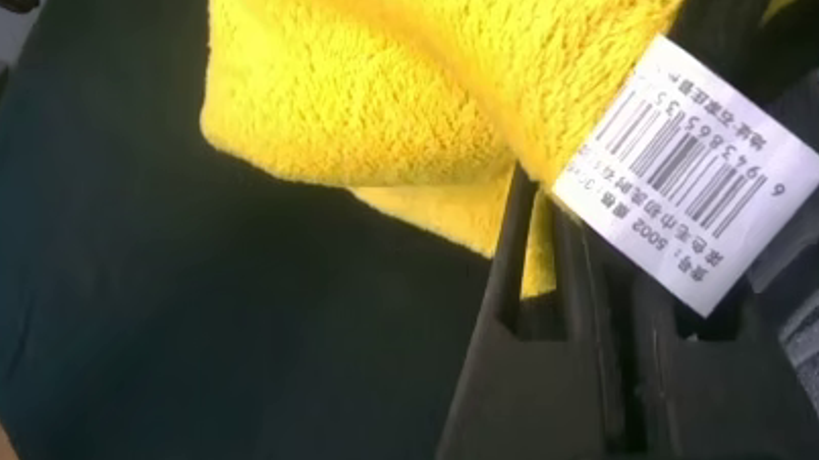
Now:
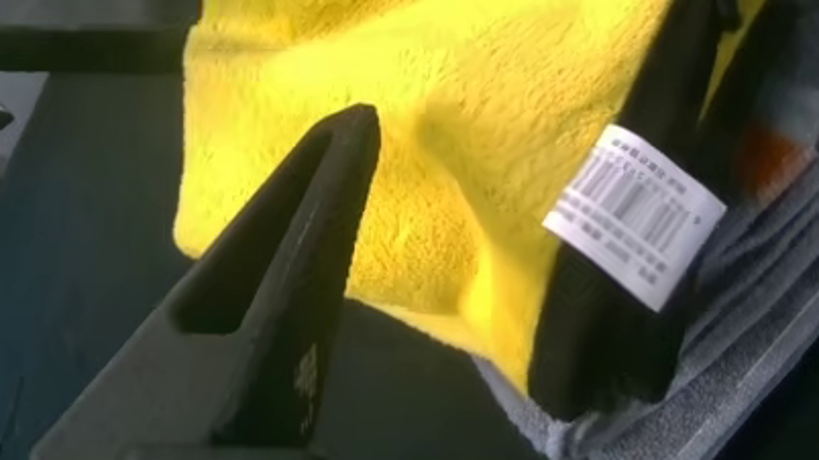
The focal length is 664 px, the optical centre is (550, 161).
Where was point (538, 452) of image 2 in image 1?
hidden
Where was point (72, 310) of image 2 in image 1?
[85, 229]
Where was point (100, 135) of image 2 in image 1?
[115, 47]
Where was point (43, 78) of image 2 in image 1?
out of view
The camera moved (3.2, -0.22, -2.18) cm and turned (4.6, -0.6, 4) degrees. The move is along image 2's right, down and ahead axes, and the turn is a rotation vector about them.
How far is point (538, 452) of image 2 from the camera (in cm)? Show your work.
Match in image 1: hidden, so can't triangulate
Depth by eye ≈ 21.8 cm
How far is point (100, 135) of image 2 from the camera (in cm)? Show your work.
Match in image 1: (115, 47)
Lens distortion: small
With the camera's turn undone = (115, 47) rotated by (-4.6, 0.6, -4) degrees = (124, 132)
Parallax in x = 124 − 100 = 24 px
Pixels from centre = 124 − 550 = -426 px
Depth = (focal length × move right − pixels from centre × move ahead) ÷ parallax = (664 × 3.2 − (-426) × (-2.18)) ÷ 24 = (2124.8 − 928.68) ÷ 24 = 1196.12 ÷ 24 = 49.8 cm
